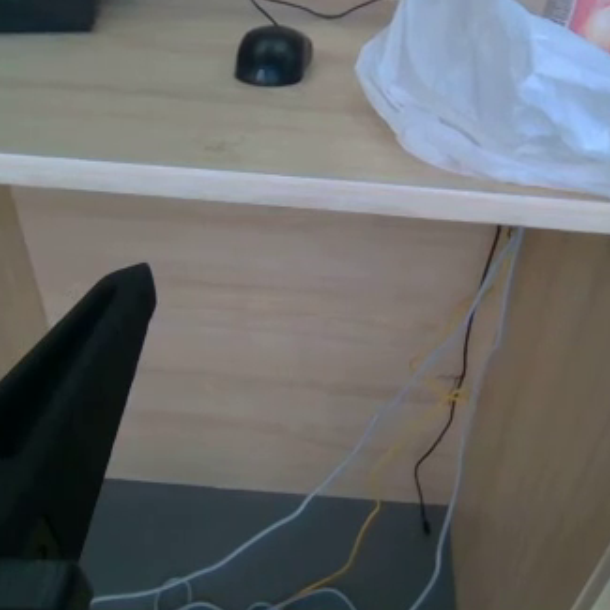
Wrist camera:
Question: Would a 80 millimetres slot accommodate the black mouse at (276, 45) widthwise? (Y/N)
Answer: Y

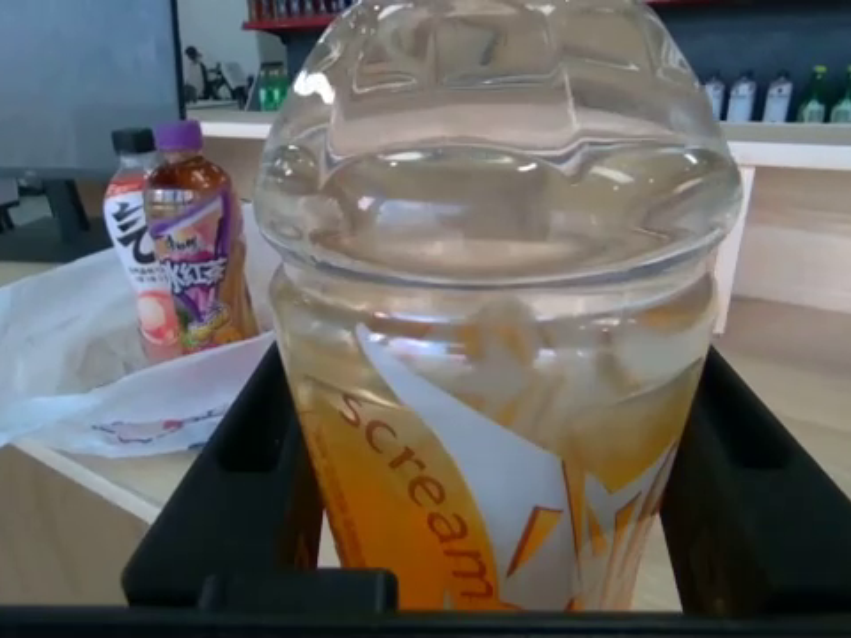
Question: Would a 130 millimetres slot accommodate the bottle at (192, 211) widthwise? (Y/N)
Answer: Y

